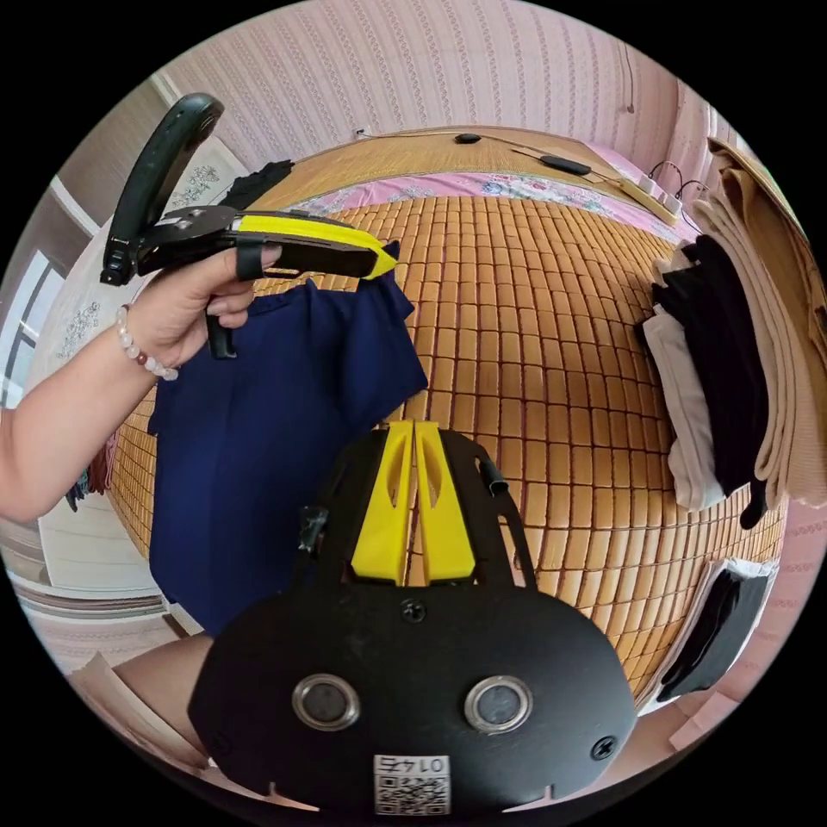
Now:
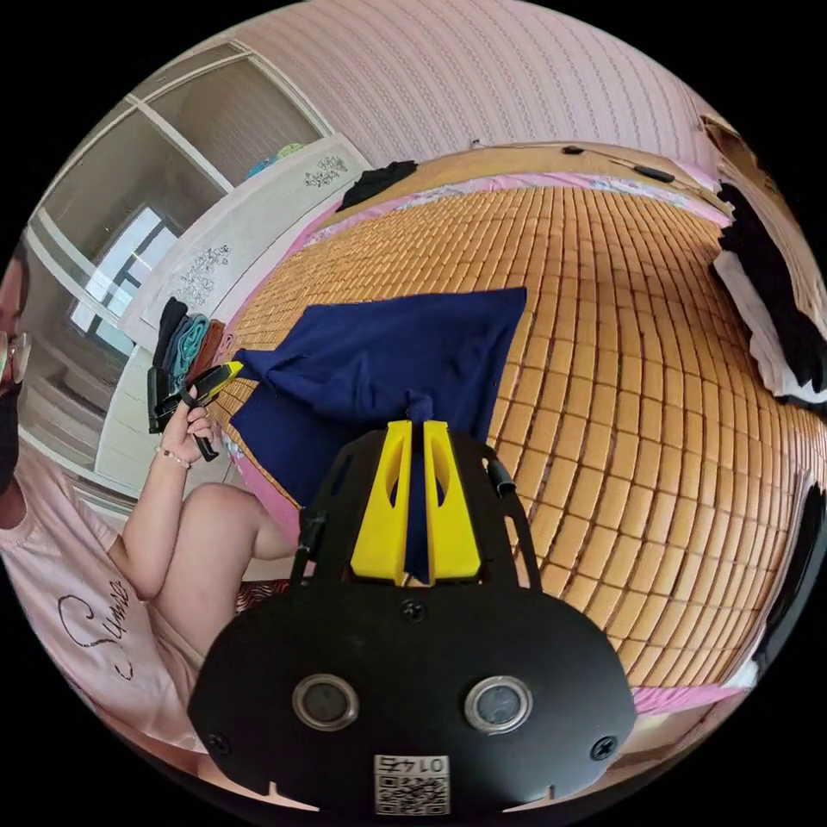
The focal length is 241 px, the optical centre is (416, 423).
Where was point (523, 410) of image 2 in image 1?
hidden
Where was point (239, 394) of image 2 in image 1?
[140, 515]
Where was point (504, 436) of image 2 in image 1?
hidden
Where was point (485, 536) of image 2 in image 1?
on the gripper
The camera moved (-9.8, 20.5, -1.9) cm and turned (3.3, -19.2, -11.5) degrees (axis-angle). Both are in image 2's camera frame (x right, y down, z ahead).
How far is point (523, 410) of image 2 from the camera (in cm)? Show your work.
In image 1: hidden, so can't triangulate
Estimated depth ≈ 23.0 cm
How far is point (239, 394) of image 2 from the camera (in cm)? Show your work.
In image 1: (140, 515)
Lens distortion: too large to triangulate
Estimated depth ≈ 55.2 cm
